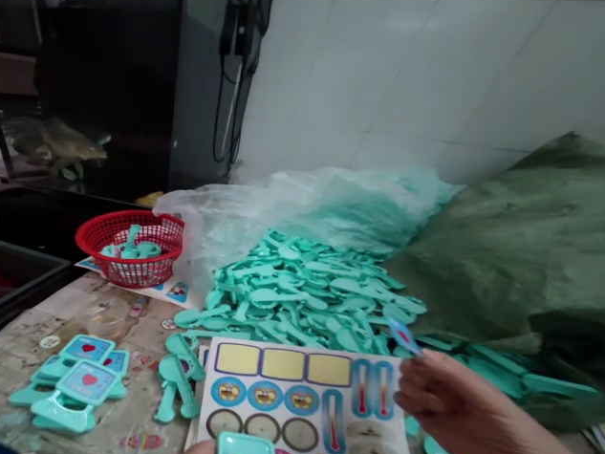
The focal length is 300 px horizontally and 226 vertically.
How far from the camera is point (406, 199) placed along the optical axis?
72.1 centimetres

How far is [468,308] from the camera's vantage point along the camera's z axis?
0.51m

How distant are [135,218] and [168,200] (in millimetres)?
100

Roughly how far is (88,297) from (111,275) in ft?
0.21

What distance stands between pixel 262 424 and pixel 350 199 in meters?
0.53

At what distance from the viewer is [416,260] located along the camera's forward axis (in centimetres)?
64.4

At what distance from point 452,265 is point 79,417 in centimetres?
59.1

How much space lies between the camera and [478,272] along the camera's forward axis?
21.44 inches

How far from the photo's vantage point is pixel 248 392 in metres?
0.29

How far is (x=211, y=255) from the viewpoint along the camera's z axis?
0.45 metres

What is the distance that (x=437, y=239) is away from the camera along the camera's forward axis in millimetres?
694

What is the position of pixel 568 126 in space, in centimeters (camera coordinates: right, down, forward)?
(103.5, -52.9, 182.7)

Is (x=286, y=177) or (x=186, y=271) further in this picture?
(x=286, y=177)

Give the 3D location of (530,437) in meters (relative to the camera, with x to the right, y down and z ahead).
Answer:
(0.145, 0.188, 0.238)

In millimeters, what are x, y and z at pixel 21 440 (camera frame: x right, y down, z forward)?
(-265, 277, 187)

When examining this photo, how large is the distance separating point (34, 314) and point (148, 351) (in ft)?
0.65

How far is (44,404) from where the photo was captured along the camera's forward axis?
20.3cm

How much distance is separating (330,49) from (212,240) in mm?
1127

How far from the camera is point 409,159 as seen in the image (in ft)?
3.94
